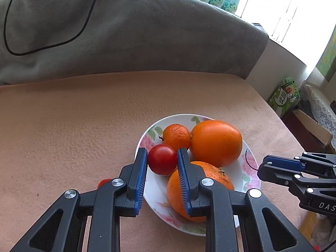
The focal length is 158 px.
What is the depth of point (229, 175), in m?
0.206
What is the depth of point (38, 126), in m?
0.186
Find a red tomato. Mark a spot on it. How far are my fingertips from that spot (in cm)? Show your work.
Where the fingertips would meet: pixel (162, 153), depth ≈ 13.1 cm
Red tomato: pixel (162, 159), depth ≈ 11.1 cm
Ahead = object depth - fingertip depth = 11.1 - 13.1 = -2.0 cm
Right of the fingertips ≈ 0.0 cm
Down from the fingertips ≈ -0.1 cm
Total distance = √(ahead² + right² + down²) = √((-2.0)² + 0.0² + (-0.1)²) = 2.0 cm
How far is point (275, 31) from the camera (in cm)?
136.8
